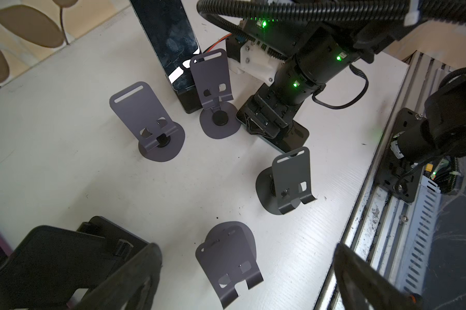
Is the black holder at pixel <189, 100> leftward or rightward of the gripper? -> Going by the photo, left.
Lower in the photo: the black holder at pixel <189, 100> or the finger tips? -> In the photo, the finger tips appear lower than the black holder at pixel <189, 100>.
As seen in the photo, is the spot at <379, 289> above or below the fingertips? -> In the photo, the spot at <379, 289> is below the fingertips.
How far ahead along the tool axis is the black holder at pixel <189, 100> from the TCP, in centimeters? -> The black holder at pixel <189, 100> is 28.6 centimeters ahead.
